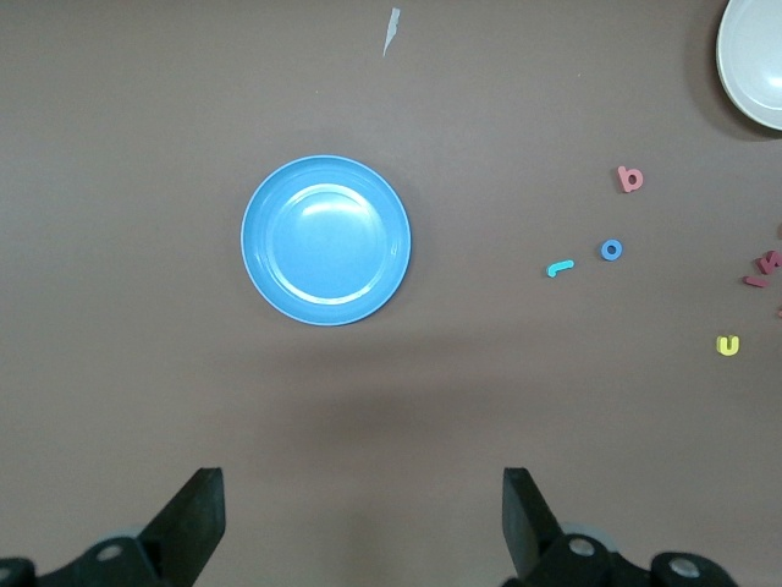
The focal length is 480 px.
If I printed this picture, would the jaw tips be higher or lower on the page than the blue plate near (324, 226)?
In the picture, the jaw tips appear lower than the blue plate near (324, 226).
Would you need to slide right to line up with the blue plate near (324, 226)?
No
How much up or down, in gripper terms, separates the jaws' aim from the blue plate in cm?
Just 11.3 centimeters up.
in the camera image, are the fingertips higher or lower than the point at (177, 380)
The fingertips are lower in the camera image.
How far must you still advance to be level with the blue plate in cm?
Roughly 41.6 centimeters ahead of the tips.
